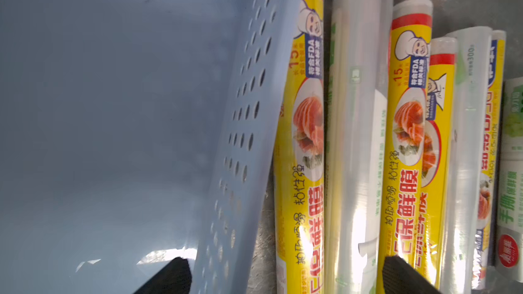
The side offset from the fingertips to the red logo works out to 35.8 centimetres right.
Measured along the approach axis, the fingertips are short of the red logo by 16.9 centimetres.
